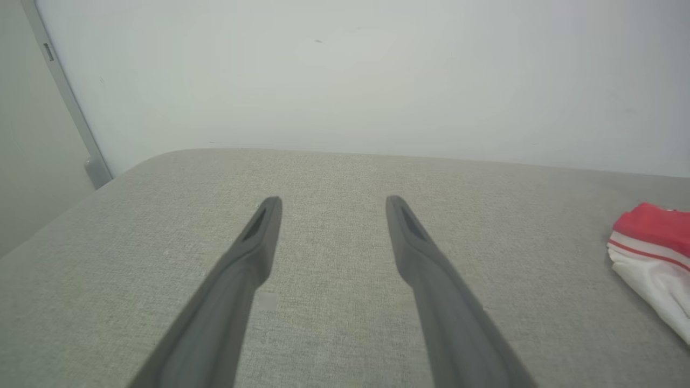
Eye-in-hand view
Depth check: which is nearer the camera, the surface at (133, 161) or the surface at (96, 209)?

The surface at (96, 209)

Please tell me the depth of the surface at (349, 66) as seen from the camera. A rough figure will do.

Approximately 53 cm

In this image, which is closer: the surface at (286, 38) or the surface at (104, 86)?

The surface at (286, 38)

